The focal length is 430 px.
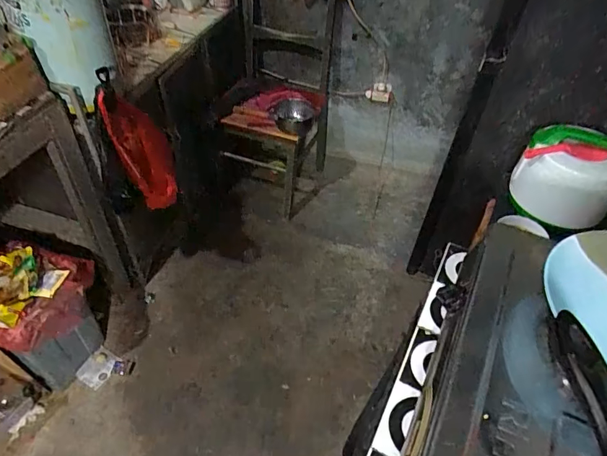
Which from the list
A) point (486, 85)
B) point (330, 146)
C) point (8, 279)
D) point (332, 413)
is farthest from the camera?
point (330, 146)

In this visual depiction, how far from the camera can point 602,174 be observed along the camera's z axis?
37.51 inches

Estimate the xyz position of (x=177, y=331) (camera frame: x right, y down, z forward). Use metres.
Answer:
(-0.423, 0.348, 1.449)

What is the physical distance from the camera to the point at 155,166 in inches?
43.68

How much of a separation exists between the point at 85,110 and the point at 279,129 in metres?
0.619

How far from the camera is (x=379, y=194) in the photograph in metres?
1.935

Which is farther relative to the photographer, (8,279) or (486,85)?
(486,85)

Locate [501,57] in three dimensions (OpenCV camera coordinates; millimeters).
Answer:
(515, -442, 1123)

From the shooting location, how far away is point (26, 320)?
1.028m

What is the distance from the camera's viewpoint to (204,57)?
1291 millimetres

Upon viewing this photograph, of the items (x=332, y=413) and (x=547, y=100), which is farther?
(x=332, y=413)

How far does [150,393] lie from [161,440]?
14.9 centimetres

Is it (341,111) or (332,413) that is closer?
(332,413)

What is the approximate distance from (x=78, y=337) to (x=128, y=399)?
23.6cm

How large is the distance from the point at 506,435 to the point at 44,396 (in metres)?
1.289

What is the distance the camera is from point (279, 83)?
1587mm

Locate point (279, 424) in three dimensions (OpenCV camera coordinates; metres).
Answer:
(-0.073, 0.601, 1.322)

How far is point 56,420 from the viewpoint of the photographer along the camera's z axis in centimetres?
123.3

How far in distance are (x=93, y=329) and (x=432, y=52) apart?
4.747 feet

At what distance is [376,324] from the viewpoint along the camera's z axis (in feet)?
4.889

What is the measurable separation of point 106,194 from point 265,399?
2.568 feet

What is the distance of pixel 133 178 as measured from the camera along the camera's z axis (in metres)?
1.107

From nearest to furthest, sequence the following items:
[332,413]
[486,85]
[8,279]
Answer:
[8,279]
[486,85]
[332,413]
